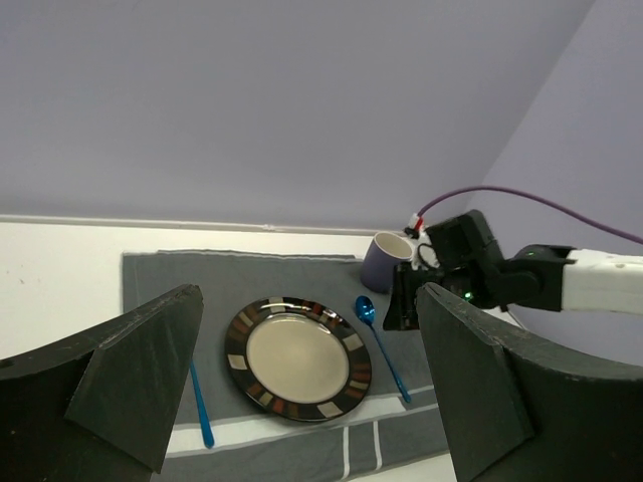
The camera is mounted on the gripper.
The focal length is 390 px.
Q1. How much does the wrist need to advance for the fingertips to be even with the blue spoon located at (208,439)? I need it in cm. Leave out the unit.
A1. 3.1

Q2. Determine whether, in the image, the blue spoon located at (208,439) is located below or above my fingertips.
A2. below

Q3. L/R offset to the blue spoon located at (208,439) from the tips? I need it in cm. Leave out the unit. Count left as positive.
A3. 13.0

